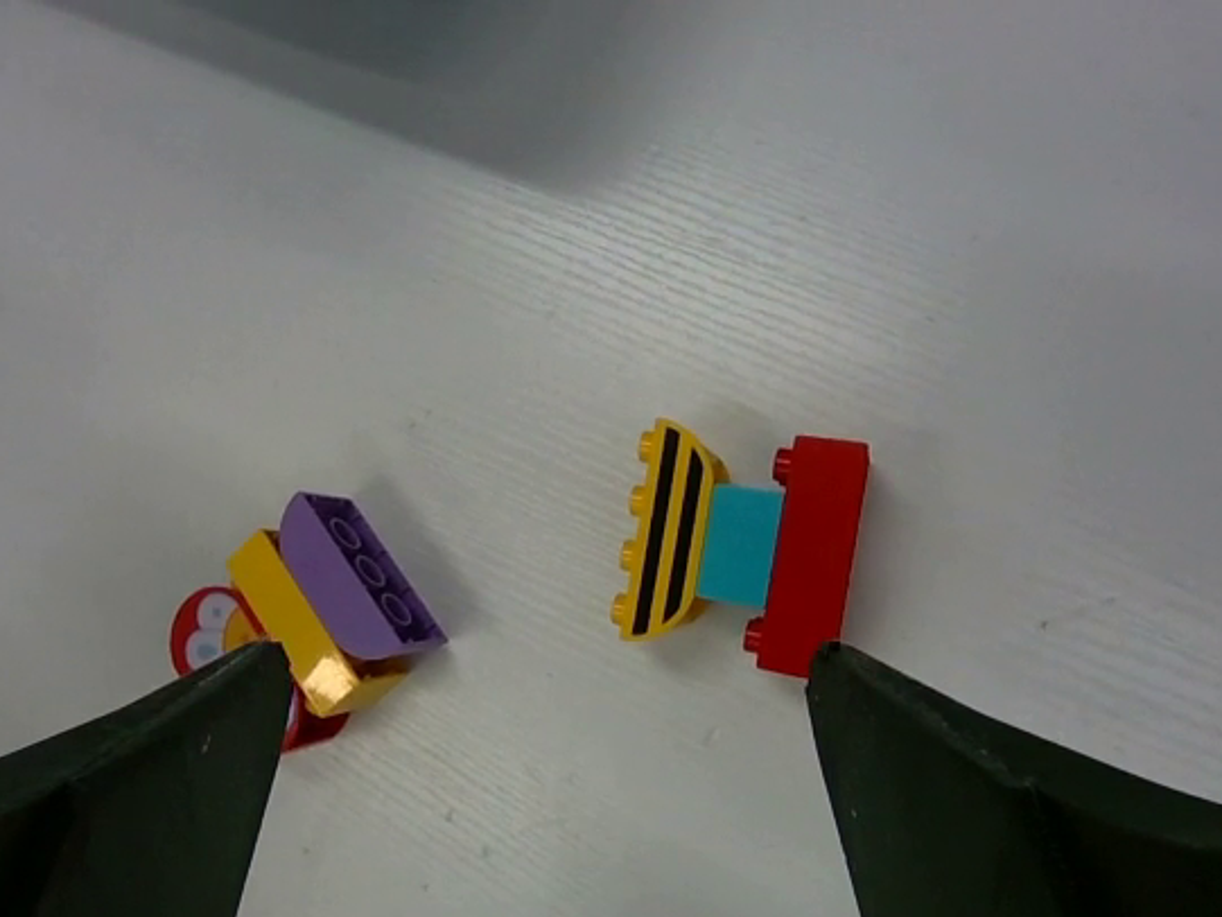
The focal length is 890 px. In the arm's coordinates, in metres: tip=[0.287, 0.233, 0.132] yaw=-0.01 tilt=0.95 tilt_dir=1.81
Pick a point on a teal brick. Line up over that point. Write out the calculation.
Teal brick: at (739, 552)
Where the gripper would land: (676, 632)
Gap right in the picture ≈ 0.018 m
Gap up in the picture ≈ 0.021 m
Picture right, in the arm's axes = (cos(yaw), sin(yaw)) = (cos(-0.01), sin(-0.01)) = (1.000, -0.010)
Picture up, in the arm's axes = (-sin(yaw), cos(yaw)) = (0.010, 1.000)
Move = gap right · picture right + gap up · picture up = 0.018 · (1.000, -0.010) + 0.021 · (0.010, 1.000) = (0.018, 0.021) m
Target = tip + move = (0.287, 0.233) + (0.018, 0.021) = (0.305, 0.254) m
Length of the move = √(0.018² + 0.021²) = 0.028 m
Already lined up (within 0.02 m)? 0.028 ≥ 0.02, so no
